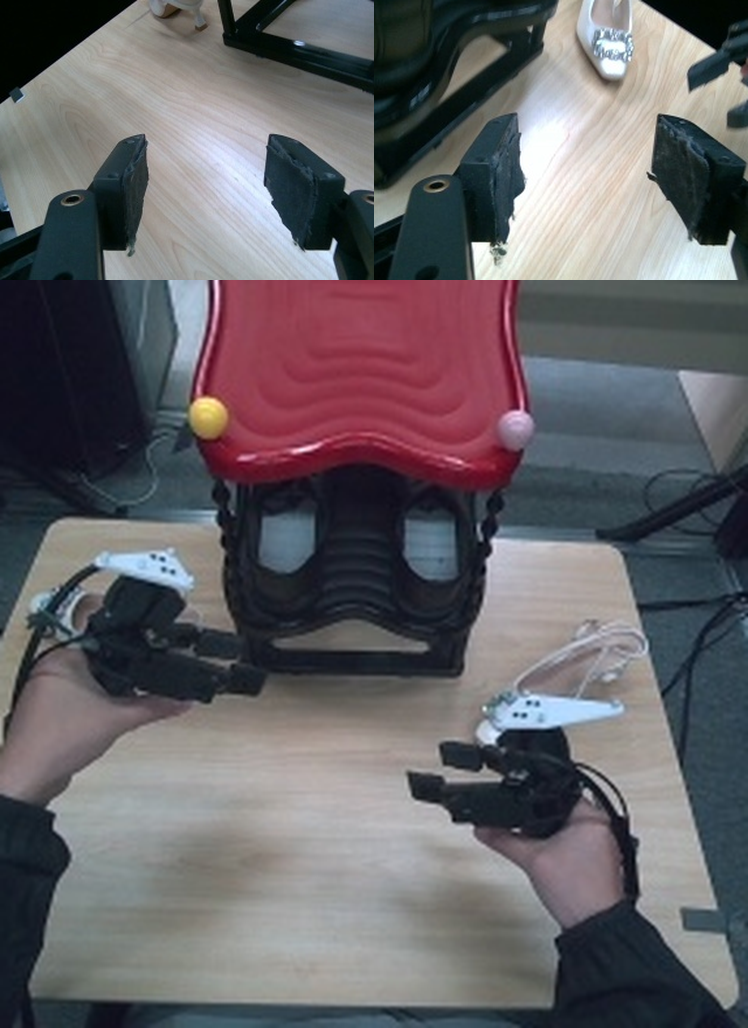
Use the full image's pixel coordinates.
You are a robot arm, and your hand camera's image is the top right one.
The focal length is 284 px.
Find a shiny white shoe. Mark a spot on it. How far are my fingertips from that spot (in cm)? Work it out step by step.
Where the fingertips would meet: at (584, 136), depth ~ 11.2 cm
Shiny white shoe: at (607, 30), depth ~ 38.2 cm
Forward = object depth - fingertip depth = 38.2 - 11.2 = 27.0 cm
Right of the fingertips ~ 5.6 cm
Down from the fingertips ~ -13.9 cm
Total distance = sqrt(forward**2 + right**2 + down**2) = sqrt(27.0**2 + 5.6**2 + (-13.9)**2) = 30.9 cm
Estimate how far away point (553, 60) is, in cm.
39.3
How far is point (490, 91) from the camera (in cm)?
33.0
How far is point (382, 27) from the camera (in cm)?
13.4
